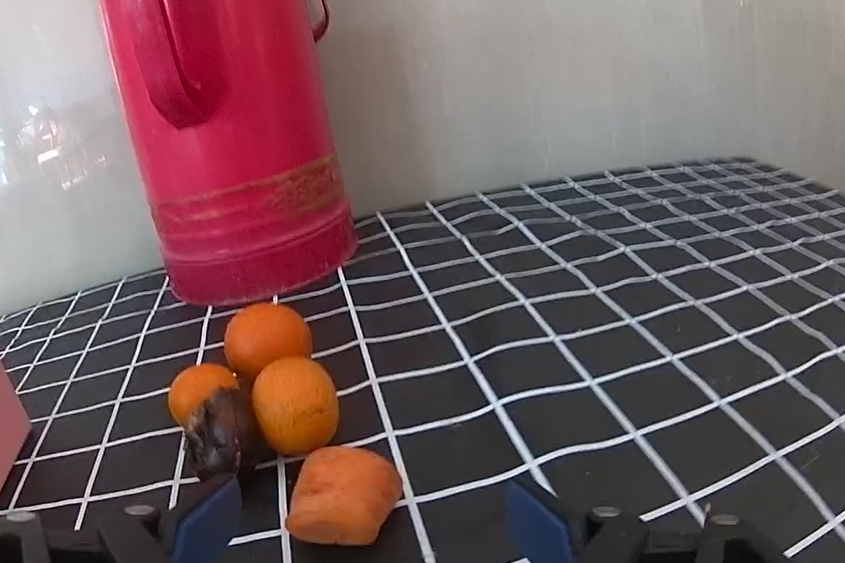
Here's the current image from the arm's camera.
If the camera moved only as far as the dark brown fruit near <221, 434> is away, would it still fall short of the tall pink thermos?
yes
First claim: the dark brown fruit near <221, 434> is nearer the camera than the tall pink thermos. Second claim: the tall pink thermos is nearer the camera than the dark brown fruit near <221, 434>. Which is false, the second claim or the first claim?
the second claim
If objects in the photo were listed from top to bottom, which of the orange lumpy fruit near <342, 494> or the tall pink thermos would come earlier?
the tall pink thermos
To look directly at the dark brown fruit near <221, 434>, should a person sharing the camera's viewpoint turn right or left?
left
